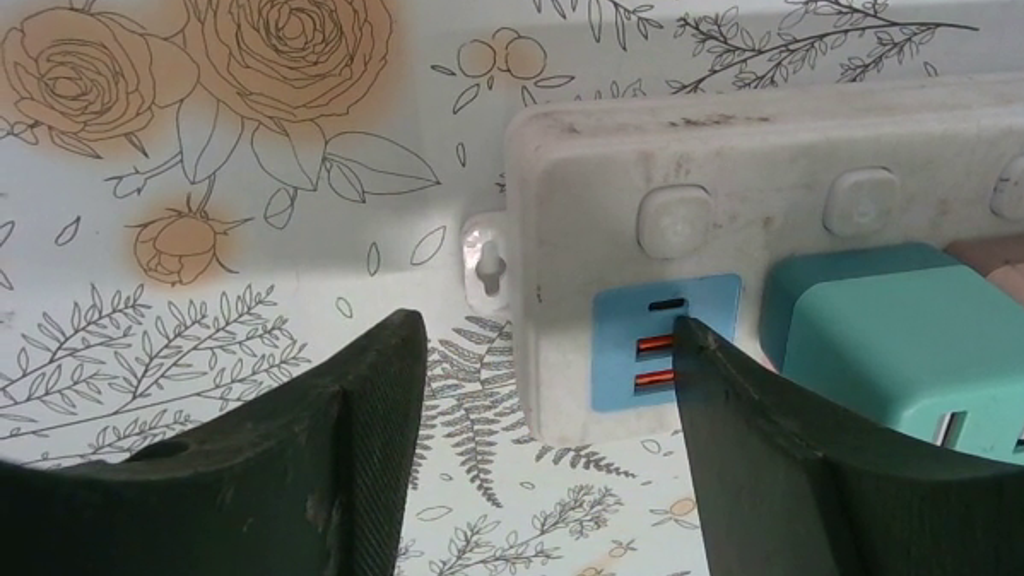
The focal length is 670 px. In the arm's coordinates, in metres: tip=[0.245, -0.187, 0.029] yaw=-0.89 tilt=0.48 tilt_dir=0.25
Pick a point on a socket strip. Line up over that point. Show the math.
Socket strip: at (935, 163)
Going straight down, the gripper lands at: (546, 326)
Gap right in the picture ≈ 0.084 m
Gap up in the picture ≈ 0.034 m
Picture right, in the arm's axes = (cos(yaw), sin(yaw)) = (cos(-0.89), sin(-0.89)) = (0.629, -0.777)
Picture up, in the arm's axes = (-sin(yaw), cos(yaw)) = (0.777, 0.629)
Move = gap right × picture right + gap up × picture up = 0.084 × (0.629, -0.777) + 0.034 × (0.777, 0.629) = (0.079, -0.044) m
New position = tip + move = (0.245, -0.187) + (0.079, -0.044) = (0.324, -0.231) m
Distance to move = √(0.079² + (-0.044)²) = 0.090 m
Lined up already (within 0.02 m)? 0.090 ≥ 0.02, so no
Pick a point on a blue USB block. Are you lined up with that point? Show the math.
Blue USB block: at (640, 313)
Going straight down, the gripper lands at: (546, 326)
Gap right in the picture ≈ 0.019 m
Gap up in the picture ≈ 0.004 m
Picture right, in the arm's axes = (cos(yaw), sin(yaw)) = (cos(-0.89), sin(-0.89)) = (0.629, -0.777)
Picture up, in the arm's axes = (-sin(yaw), cos(yaw)) = (0.777, 0.629)
Move = gap right × picture right + gap up × picture up = 0.019 × (0.629, -0.777) + 0.004 × (0.777, 0.629) = (0.015, -0.012) m
New position = tip + move = (0.245, -0.187) + (0.015, -0.012) = (0.260, -0.199) m
Distance to move = √(0.015² + (-0.012)²) = 0.019 m
Lined up (within 0.02 m)? 0.019 < 0.02, so yes
